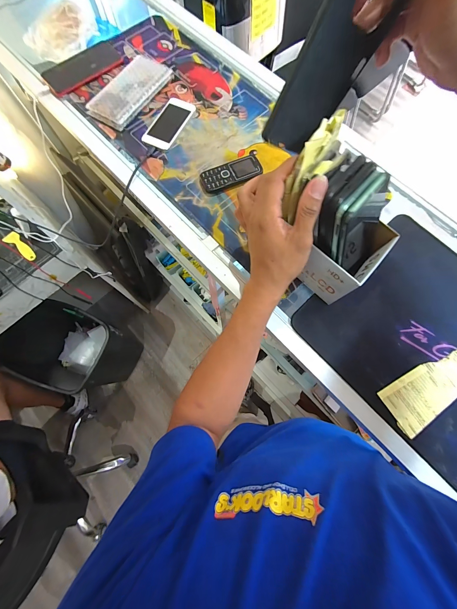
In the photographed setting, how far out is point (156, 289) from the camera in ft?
4.668

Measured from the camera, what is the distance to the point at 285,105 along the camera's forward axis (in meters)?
0.266

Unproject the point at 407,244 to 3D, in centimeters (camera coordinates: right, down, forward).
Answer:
(29.5, -9.9, 41.2)

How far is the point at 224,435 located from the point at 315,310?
0.425 metres

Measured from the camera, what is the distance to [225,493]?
0.228m

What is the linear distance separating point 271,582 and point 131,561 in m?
0.097

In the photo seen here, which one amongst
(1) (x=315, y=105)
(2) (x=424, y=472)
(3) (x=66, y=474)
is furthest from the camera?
(3) (x=66, y=474)

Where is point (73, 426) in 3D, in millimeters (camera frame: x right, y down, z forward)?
(-748, 591, 1209)

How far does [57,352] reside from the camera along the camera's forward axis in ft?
3.961

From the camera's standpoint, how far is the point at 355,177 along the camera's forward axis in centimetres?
26.8

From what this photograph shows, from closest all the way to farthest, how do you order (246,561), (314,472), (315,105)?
(246,561) → (314,472) → (315,105)

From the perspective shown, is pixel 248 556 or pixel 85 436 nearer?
pixel 248 556

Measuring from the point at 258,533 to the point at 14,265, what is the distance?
2.817 ft

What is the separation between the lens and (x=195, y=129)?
49.2 centimetres

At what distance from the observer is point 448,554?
166 millimetres

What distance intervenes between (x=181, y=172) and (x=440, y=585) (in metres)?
0.560

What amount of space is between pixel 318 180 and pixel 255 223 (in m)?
0.079

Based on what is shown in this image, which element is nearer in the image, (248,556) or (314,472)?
(248,556)

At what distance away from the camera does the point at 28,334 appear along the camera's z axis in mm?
1047

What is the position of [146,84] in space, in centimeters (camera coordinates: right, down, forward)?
(-16.5, -44.4, 50.4)

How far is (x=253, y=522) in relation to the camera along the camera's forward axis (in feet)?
0.635

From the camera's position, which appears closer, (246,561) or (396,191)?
(246,561)

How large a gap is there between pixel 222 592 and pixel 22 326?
1.204 m
